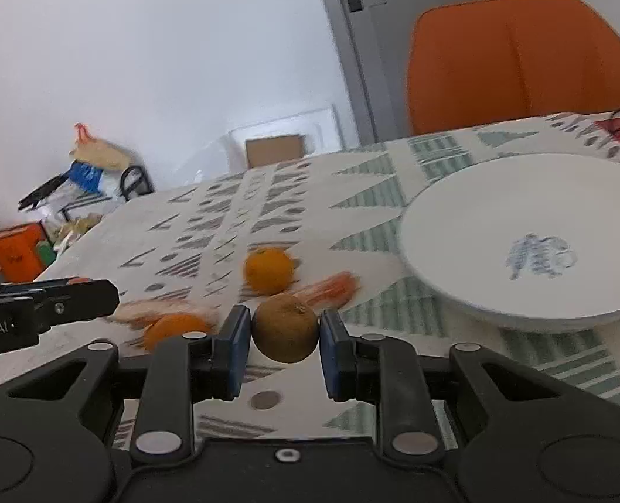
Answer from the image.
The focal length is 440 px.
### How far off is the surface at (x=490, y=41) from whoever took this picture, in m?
It's 0.693 m away.

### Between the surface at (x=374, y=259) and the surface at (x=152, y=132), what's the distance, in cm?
The distance is about 177.3 cm.

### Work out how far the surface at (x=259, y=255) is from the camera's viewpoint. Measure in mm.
Its depth is about 328 mm.

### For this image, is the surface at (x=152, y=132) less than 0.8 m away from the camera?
no

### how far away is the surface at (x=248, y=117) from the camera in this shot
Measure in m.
1.762 m or so.

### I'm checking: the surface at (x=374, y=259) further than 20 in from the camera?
no

